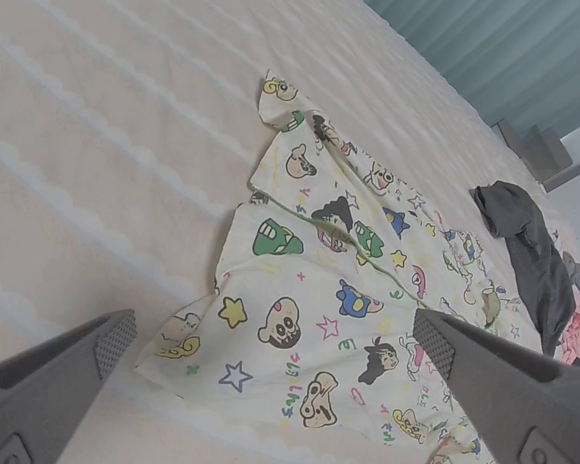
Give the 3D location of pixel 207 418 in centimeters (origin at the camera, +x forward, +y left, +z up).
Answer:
(19.1, 5.4, -13.3)

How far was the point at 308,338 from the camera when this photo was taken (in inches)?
9.97

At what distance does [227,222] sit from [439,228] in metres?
0.340

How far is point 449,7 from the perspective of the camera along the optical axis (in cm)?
103.7

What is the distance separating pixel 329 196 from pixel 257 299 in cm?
14.8

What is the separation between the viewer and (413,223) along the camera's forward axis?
15.92 inches

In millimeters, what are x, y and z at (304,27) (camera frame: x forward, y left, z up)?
(501, -34, 403)

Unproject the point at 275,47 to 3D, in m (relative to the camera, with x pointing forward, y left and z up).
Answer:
(0.412, 0.022, 0.291)

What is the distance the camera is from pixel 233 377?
0.676 ft

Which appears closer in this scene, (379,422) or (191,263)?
(191,263)

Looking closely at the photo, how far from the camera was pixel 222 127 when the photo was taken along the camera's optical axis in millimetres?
292

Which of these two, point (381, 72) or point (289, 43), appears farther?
point (381, 72)

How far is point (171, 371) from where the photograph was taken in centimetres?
18.4

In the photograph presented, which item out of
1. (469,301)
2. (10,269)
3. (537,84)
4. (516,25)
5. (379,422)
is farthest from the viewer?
(537,84)

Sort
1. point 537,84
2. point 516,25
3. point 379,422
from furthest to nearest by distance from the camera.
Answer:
1. point 537,84
2. point 516,25
3. point 379,422

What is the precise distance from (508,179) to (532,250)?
458 millimetres

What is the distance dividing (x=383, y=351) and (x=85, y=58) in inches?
16.84

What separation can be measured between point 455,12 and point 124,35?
4.910ft

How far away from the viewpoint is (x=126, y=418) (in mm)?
164

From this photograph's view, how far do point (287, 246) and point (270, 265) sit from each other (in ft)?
0.081

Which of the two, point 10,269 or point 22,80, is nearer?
point 10,269

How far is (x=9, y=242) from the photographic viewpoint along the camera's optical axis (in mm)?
151

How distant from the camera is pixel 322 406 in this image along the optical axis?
23.8cm
